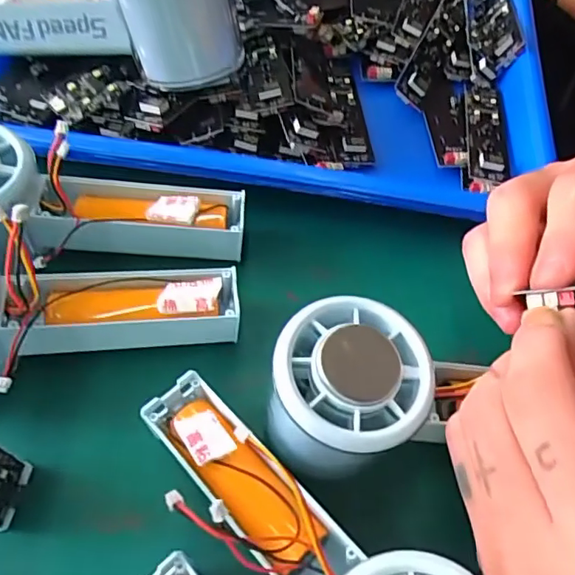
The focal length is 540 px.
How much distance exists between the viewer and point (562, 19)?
1.463 feet

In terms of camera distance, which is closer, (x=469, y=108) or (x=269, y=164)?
(x=269, y=164)

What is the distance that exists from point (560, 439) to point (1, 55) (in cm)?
33.9

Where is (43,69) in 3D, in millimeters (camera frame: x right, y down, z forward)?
(-139, -124, 311)

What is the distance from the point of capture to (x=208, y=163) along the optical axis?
0.270 metres

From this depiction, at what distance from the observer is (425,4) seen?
359mm

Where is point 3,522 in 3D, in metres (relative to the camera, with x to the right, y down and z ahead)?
(-0.109, 0.090, 0.216)

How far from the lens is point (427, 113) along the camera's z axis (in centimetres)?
32.5

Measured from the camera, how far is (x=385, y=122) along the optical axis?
1.074ft

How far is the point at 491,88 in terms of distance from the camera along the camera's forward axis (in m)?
0.338

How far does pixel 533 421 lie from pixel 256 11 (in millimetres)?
306

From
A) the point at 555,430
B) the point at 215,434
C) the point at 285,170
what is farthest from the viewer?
the point at 285,170

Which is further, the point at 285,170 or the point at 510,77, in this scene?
the point at 510,77

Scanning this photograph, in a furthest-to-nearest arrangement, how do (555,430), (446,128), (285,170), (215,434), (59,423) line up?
1. (446,128)
2. (285,170)
3. (59,423)
4. (215,434)
5. (555,430)

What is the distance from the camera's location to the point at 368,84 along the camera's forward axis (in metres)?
0.345

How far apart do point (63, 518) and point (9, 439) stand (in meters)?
0.041

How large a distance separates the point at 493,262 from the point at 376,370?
0.196 ft

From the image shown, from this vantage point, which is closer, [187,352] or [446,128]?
[187,352]

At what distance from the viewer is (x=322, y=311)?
199mm

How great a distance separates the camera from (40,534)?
0.217 meters

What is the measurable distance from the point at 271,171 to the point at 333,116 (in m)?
0.060

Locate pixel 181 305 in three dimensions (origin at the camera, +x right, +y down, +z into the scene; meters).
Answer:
(-0.045, 0.007, 0.233)

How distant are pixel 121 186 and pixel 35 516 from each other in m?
0.147
